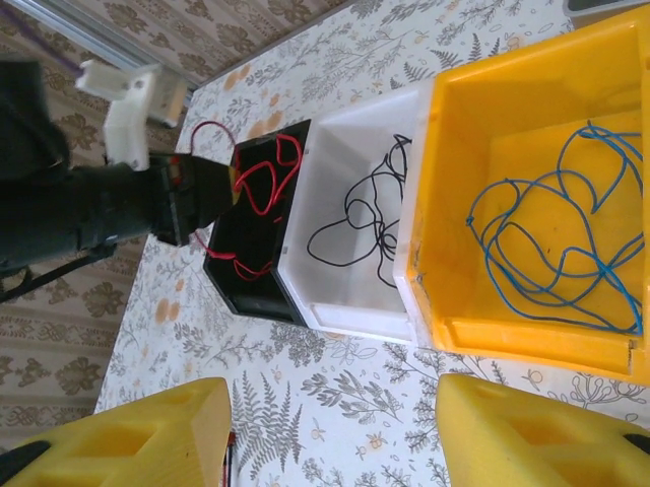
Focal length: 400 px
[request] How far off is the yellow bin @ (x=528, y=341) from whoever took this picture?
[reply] 8.5 inches
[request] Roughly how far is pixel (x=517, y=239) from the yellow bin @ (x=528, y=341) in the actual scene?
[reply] 3.2 inches
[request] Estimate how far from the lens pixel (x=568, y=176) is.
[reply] 10.4 inches
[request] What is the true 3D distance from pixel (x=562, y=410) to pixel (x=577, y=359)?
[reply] 6.4 inches
